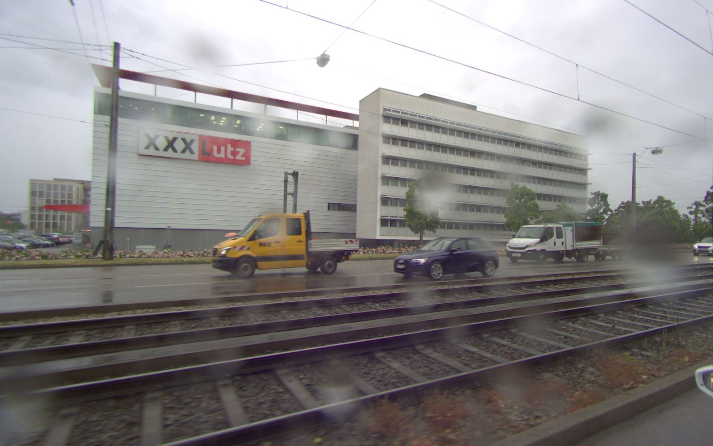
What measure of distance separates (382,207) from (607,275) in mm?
49471

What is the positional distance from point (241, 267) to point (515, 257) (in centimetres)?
1545

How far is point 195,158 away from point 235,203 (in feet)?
33.5

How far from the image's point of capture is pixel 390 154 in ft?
206

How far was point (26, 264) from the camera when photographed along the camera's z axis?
675 inches

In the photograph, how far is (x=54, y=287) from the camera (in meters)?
9.45

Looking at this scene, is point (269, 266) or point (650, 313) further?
point (269, 266)

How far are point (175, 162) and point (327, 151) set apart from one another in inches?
1125

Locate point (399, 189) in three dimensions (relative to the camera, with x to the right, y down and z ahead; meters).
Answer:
(6.92, -6.08, 63.86)

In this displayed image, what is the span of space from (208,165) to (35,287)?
59590 millimetres

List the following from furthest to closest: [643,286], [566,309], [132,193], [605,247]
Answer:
[132,193], [605,247], [643,286], [566,309]

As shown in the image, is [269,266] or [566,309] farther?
[269,266]

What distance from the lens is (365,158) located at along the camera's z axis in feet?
214

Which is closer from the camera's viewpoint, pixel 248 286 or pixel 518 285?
pixel 518 285

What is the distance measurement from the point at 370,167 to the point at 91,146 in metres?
44.5

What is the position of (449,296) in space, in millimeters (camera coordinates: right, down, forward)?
(2255, 1691, 9097)

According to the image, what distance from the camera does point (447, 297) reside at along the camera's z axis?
356 inches

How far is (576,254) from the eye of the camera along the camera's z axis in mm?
22961

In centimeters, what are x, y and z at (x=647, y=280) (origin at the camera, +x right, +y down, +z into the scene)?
(936, 172, 1189)

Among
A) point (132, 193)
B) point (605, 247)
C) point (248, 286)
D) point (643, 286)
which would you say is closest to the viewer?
point (643, 286)

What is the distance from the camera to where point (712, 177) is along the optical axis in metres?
76.0

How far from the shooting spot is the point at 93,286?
972 centimetres

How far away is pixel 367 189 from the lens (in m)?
64.5
